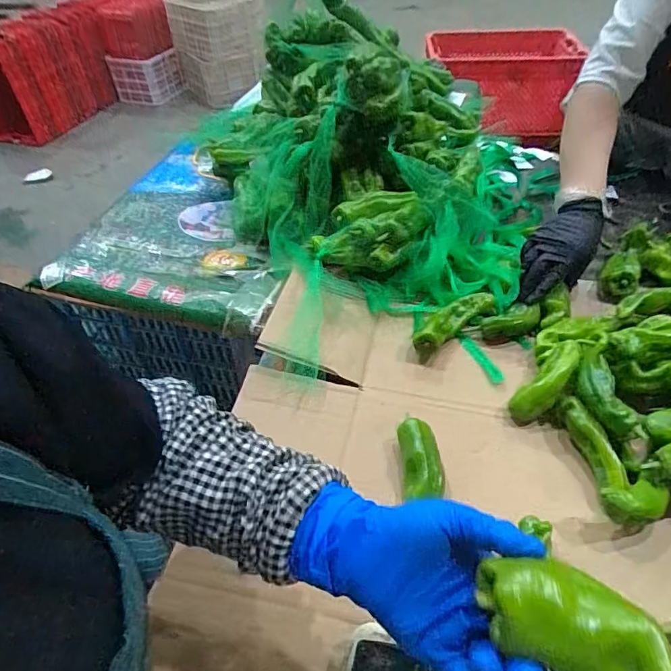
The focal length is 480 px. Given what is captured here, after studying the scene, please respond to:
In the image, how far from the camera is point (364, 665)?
38.1 centimetres

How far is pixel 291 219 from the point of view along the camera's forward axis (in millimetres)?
820

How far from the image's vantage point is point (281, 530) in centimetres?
32.2

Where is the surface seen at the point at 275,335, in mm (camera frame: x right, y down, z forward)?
(-79, 0, 628)

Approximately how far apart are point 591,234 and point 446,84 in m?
0.74

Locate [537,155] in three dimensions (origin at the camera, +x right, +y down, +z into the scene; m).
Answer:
(0.457, -0.408, 1.084)

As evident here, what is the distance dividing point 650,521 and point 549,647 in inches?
12.58

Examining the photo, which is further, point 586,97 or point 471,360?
point 586,97

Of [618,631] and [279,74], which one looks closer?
[618,631]

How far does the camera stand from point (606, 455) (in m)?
0.52

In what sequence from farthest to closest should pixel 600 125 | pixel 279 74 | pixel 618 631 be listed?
1. pixel 279 74
2. pixel 600 125
3. pixel 618 631

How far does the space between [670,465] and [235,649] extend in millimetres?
452

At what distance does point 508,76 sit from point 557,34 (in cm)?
41.1

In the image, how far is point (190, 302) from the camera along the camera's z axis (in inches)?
29.82

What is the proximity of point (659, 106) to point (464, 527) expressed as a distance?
100.0 centimetres

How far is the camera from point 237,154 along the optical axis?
95.5 cm

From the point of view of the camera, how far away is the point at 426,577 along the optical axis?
290 mm

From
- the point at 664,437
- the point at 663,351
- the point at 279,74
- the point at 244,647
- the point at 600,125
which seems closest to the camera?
the point at 244,647

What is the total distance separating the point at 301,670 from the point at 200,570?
0.13 metres

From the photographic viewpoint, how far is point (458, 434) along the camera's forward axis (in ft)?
1.88

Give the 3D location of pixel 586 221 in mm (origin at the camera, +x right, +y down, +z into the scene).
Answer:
(371, -169, 706)

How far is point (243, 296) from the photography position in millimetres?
767

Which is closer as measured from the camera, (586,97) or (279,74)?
(586,97)
